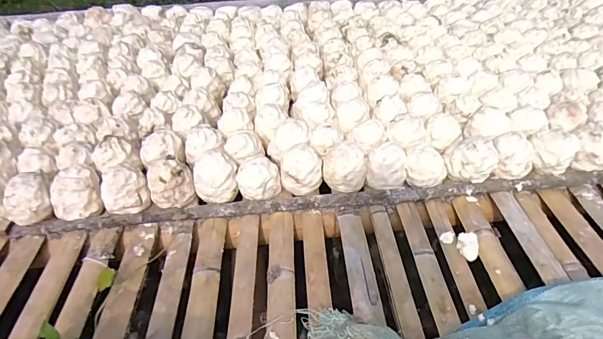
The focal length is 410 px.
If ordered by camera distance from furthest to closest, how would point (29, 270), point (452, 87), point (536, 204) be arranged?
point (452, 87)
point (536, 204)
point (29, 270)

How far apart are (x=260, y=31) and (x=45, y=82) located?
601 millimetres

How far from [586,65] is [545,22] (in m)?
0.27

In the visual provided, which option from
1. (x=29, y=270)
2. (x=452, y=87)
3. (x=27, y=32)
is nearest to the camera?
(x=29, y=270)

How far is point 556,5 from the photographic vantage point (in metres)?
1.34

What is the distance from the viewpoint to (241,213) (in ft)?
2.54

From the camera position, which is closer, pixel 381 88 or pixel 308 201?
pixel 308 201

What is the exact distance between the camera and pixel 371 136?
858 millimetres

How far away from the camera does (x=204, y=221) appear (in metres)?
0.77

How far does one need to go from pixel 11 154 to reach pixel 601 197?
1.15 meters

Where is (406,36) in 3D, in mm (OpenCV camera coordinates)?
(307, -387, 1200)

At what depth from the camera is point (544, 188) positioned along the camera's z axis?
0.82 m

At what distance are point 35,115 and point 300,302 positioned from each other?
739 millimetres

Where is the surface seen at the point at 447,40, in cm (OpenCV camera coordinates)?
(41.9, -36.9, 117.9)

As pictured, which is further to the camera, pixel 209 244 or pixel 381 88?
pixel 381 88

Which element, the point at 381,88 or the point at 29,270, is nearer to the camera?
the point at 29,270

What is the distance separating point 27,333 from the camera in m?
0.60

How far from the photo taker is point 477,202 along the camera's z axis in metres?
0.78

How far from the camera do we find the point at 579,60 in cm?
104.5

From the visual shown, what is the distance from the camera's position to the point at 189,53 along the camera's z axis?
1087mm

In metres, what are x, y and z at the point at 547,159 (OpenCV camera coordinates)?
(0.481, -0.020, 0.803)

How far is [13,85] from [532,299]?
1183 millimetres

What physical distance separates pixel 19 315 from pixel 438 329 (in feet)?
2.08
